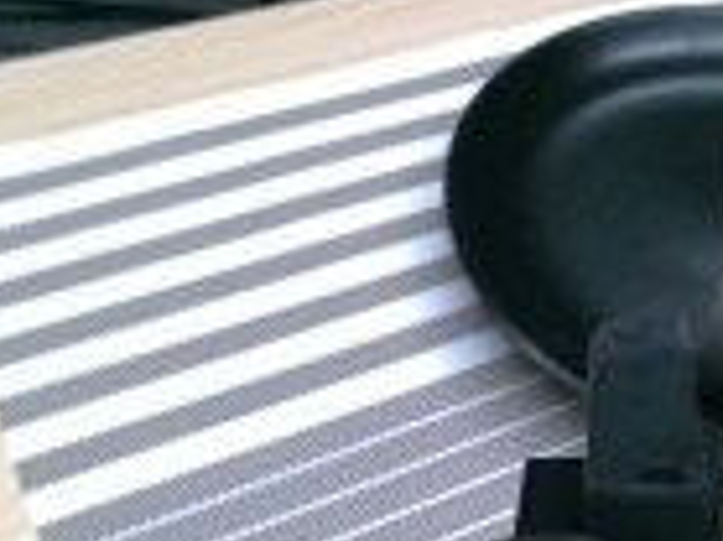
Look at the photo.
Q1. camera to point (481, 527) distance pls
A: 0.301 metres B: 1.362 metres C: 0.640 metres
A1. A

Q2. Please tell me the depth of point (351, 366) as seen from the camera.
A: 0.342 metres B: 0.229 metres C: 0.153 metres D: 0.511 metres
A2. A

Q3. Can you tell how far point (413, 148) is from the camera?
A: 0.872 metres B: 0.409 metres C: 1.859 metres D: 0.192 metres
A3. B

